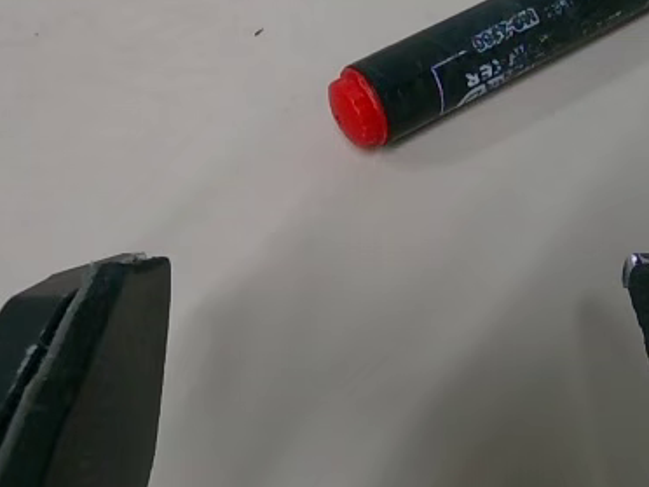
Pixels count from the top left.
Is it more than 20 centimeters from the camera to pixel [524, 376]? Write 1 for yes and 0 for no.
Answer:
0
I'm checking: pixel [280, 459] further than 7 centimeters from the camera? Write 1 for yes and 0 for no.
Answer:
1
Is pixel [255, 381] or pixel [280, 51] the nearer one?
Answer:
pixel [255, 381]
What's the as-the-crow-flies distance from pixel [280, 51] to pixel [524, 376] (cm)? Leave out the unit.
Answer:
8.8
